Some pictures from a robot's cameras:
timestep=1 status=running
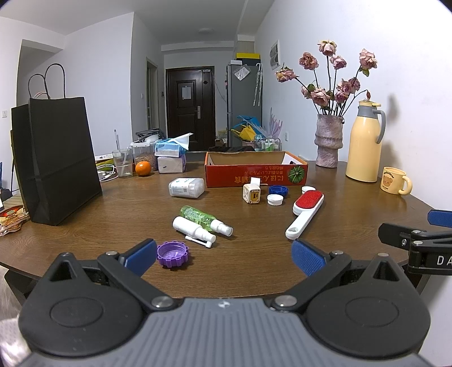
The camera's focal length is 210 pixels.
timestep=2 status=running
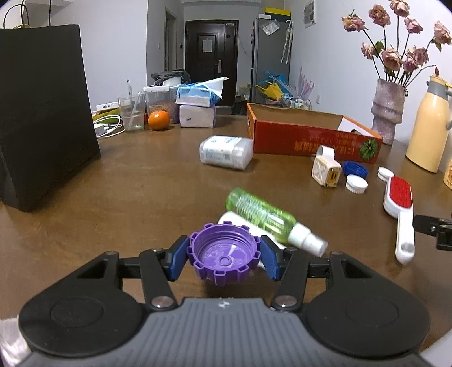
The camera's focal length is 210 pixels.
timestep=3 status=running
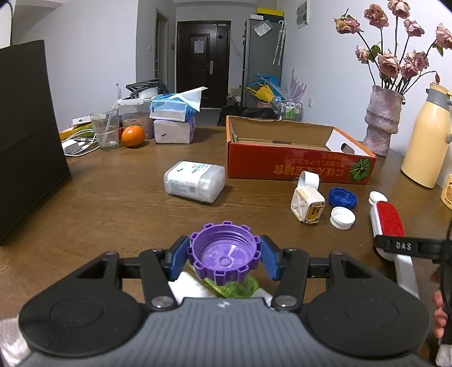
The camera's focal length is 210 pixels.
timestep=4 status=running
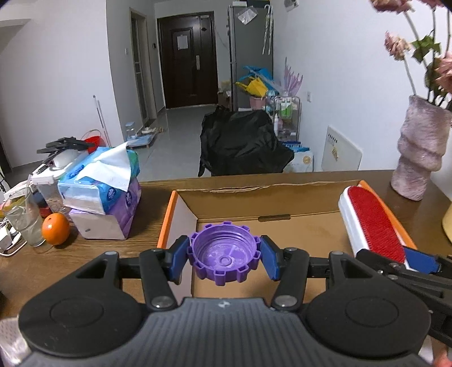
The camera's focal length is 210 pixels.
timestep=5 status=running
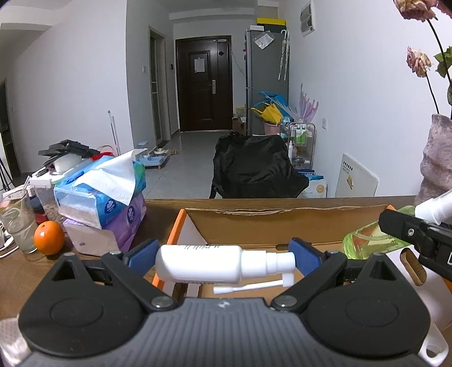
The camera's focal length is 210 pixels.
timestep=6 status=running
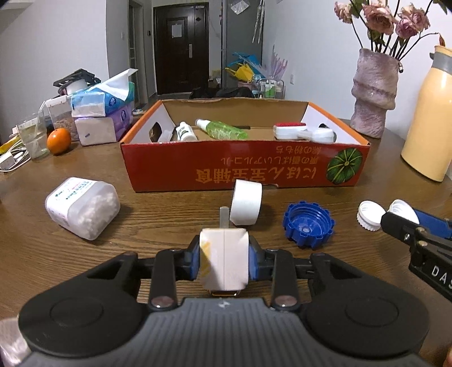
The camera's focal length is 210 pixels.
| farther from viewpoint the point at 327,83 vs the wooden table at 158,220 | the point at 327,83 |
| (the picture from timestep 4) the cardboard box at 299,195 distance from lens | 34.0 cm |
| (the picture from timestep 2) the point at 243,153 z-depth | 35.3 cm |
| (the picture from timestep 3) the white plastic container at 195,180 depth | 31.1 cm |
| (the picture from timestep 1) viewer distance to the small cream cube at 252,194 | 53.1 cm |
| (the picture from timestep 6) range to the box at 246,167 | 24.9 cm |
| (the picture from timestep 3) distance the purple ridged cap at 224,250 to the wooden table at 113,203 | 25.4 cm |
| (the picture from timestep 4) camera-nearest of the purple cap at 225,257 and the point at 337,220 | the purple cap at 225,257 |
